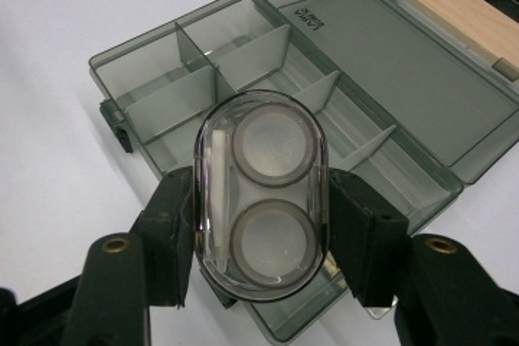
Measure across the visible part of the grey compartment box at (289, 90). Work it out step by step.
True size ≈ 28.3 cm
Opposite edges: (107, 50), (515, 141)
Size in the image = √((515 - 107)² + (141 - 50)²) = 418 px
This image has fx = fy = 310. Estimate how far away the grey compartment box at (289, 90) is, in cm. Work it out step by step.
Distance from the camera = focal length × true size / size in the image = 310 × 28.3 / 418 = 21.0 cm
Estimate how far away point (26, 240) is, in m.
0.19
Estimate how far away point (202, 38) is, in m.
0.23
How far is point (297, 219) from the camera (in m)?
0.08
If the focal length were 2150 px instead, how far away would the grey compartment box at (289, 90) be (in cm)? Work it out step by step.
Distance from the camera = focal length × true size / size in the image = 2150 × 28.3 / 418 = 145.6 cm
